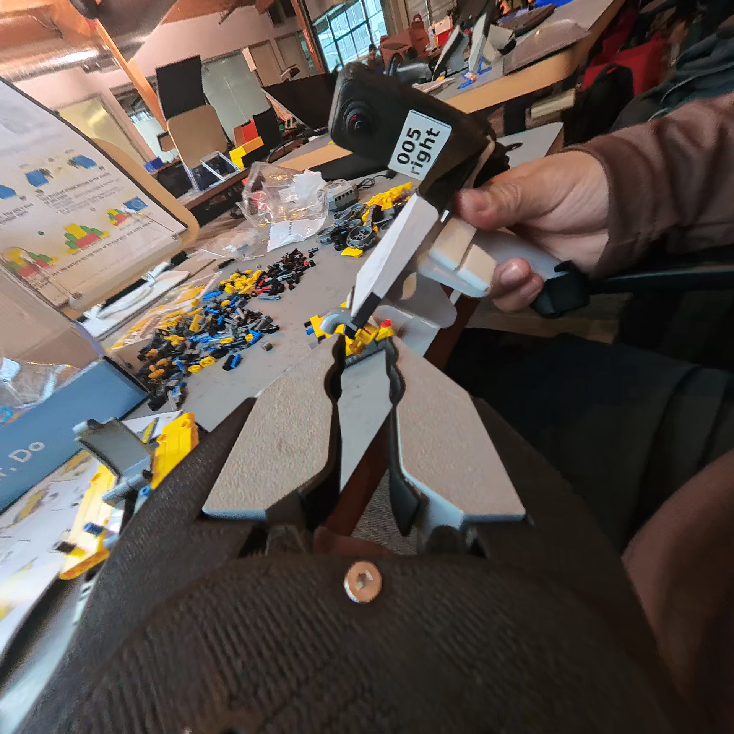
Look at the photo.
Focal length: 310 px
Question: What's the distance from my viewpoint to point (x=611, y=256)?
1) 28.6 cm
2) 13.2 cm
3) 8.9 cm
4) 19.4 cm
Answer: 4

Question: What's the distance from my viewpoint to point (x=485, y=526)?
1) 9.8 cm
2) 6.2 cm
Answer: 2

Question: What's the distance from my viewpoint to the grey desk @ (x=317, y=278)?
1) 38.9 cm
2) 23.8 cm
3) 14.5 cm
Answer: 1

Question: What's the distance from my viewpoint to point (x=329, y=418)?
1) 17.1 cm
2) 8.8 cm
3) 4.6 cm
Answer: 2

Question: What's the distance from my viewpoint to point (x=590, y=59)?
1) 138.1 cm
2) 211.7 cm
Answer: 2

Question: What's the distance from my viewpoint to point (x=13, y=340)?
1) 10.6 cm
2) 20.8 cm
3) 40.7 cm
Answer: 3

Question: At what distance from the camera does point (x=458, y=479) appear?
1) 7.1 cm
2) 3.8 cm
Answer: 1

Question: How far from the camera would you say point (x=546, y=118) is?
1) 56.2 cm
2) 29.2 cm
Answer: 1

